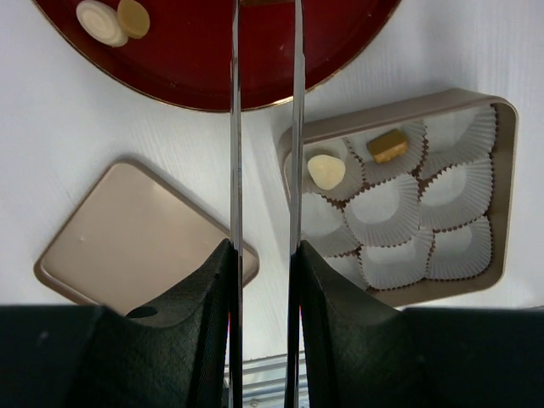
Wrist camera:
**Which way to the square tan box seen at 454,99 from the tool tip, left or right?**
right

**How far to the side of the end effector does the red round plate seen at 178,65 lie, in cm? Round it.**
7 cm to the left

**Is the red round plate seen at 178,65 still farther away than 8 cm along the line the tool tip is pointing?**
yes

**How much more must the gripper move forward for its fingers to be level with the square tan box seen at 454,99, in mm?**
149 mm

